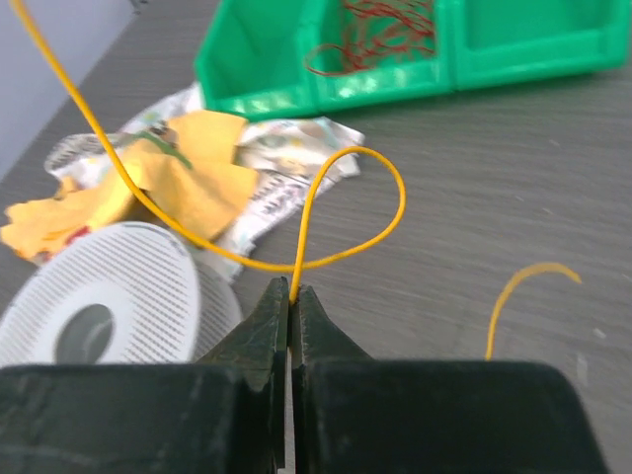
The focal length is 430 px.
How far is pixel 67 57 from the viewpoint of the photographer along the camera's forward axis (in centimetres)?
72.7

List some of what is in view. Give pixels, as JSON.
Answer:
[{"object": "yellow cable", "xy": [358, 149]}]

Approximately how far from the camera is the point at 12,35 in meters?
0.648

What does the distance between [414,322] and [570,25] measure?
1.017 ft

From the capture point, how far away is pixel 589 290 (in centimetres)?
27.5

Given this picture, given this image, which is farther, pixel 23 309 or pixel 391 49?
pixel 391 49

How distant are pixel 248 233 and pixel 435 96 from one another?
21.6cm

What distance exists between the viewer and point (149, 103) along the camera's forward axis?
56.8 centimetres

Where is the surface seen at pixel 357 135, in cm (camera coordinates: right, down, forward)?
(3.5, -8.6, 36.8)

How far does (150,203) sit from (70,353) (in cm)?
13.3

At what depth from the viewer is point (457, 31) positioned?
345 millimetres

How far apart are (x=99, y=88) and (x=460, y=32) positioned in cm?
54.1

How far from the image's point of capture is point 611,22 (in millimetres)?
315

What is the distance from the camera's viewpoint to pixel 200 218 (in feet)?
1.237

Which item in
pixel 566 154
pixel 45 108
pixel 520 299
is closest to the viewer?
pixel 520 299

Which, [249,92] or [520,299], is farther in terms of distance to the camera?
[249,92]

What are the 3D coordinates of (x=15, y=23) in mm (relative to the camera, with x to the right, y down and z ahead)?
(-472, -336, 649)

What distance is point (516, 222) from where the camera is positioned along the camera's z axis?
31.4 cm
